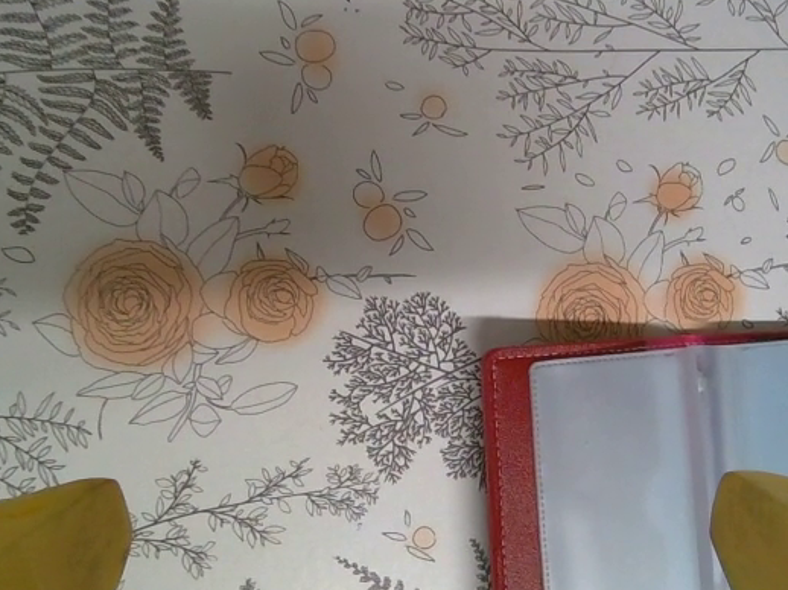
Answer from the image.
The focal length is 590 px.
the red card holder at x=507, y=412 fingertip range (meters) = 0.098
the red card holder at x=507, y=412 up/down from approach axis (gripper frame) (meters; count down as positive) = 0.046
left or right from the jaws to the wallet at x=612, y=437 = right
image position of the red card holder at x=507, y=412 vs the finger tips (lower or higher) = higher
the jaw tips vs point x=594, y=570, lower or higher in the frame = higher
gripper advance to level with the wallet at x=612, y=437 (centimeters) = 8.6
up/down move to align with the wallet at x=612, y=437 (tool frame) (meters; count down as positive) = 0.059
